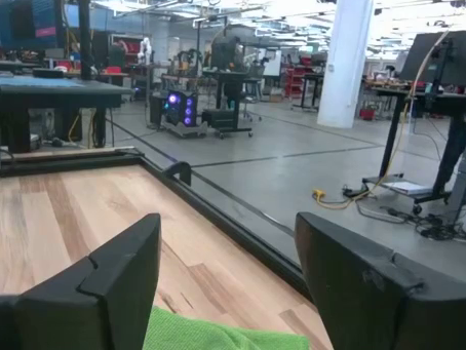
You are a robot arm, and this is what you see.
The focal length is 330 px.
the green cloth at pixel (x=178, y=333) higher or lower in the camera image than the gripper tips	lower
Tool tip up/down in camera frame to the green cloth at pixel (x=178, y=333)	down
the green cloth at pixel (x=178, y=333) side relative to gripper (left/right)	left
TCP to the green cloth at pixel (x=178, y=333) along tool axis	9.8 cm
